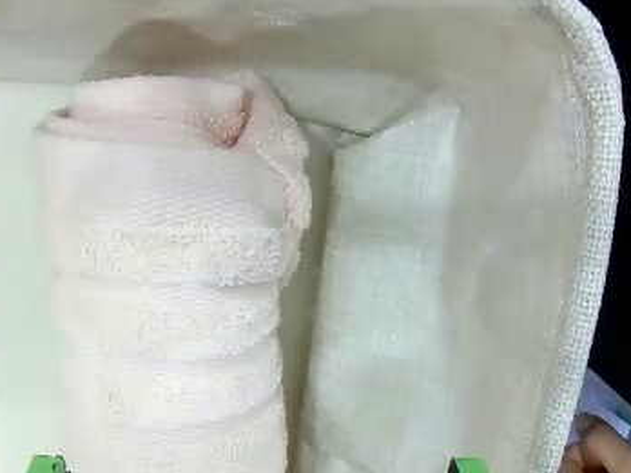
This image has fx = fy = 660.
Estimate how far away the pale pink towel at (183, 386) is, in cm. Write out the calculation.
Real size ~ 6.0 cm
Edge pixels: (65, 395), (282, 379)
Apparent size = sqrt((282 - 65)**2 + (395 - 379)**2) = 218 px
Depth = focal length * real size / apparent size = 660 * 6.0 / 218 = 18.2 cm
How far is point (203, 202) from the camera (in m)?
0.149
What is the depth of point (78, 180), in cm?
15.4
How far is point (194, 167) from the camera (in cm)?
14.9
